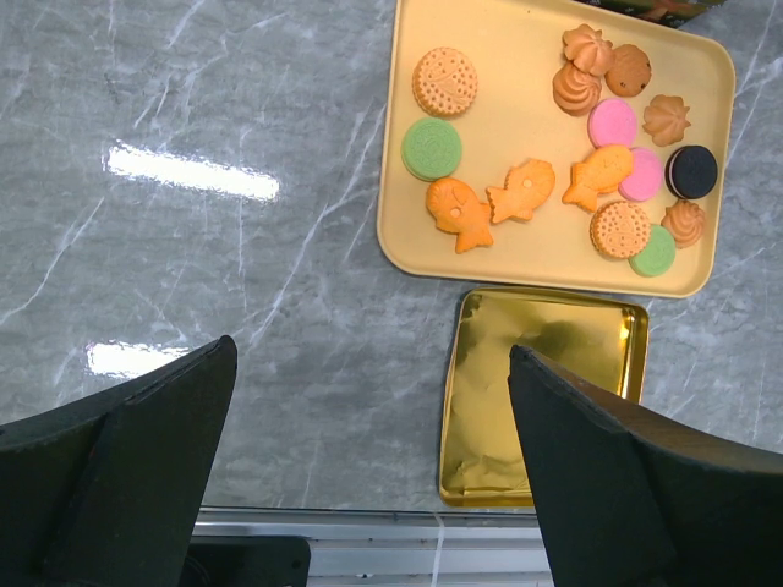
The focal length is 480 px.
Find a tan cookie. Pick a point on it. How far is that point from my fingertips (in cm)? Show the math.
Where the fingertips would meet: pixel (370, 353), depth: about 14.9 cm
Tan cookie: pixel (444, 73), depth: about 34.3 cm
Forward = object depth - fingertip depth = 34.3 - 14.9 = 19.4 cm
Right of the fingertips: about 4.6 cm
Down from the fingertips: about -17.8 cm
Total distance = sqrt(forward^2 + right^2 + down^2) = sqrt(19.4^2 + 4.6^2 + (-17.8)^2) = 26.7 cm
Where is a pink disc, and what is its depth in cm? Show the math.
Position in the image: (613, 125)
Opposite edges: (612, 99), (614, 143)
Size in pixels = sqrt((614 - 612)^2 + (143 - 99)^2) = 44 px
Actual size: about 3.6 cm
Distance = focal length * actual size / size in pixels = 480 * 3.6 / 44 = 39.3 cm
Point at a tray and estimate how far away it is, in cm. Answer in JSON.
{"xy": [512, 125], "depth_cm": 37.1}
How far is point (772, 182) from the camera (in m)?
0.449
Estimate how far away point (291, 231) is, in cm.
33.7
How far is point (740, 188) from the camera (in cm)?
43.9
